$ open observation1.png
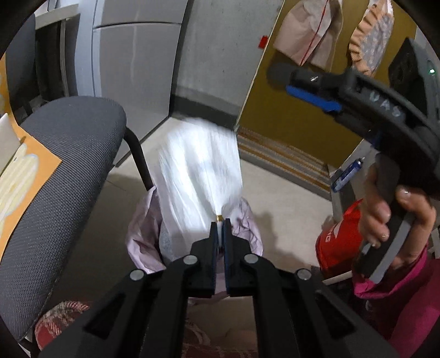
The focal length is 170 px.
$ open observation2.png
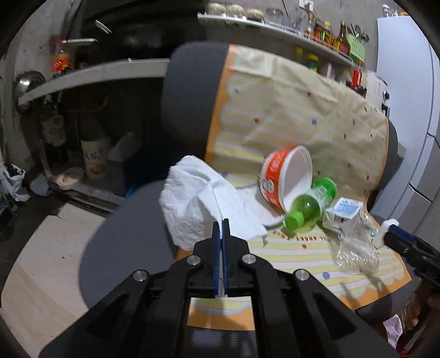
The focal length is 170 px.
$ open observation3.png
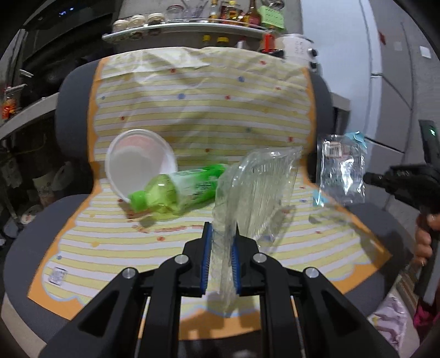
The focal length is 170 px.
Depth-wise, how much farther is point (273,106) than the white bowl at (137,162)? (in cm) ~6.1 centimeters.
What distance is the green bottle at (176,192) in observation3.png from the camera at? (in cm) ~25.3 centimeters.
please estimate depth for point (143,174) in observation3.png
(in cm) ~30.7 centimeters.
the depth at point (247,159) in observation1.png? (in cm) ~92.0 centimeters.
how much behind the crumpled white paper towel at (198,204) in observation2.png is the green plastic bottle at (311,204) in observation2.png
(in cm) ~14.6 centimeters.
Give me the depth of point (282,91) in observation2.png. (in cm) ~33.1 centimeters.
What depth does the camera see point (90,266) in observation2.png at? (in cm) ~15.7 centimeters.
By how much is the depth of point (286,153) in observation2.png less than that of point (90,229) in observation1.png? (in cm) 15.8 centimeters.
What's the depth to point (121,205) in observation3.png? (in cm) ~30.3 centimeters.
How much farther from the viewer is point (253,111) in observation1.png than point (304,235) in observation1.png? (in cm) ~15.8 centimeters.
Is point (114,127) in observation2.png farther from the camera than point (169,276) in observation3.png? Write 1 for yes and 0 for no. 1
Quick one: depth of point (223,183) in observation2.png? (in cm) ~16.5 centimeters.
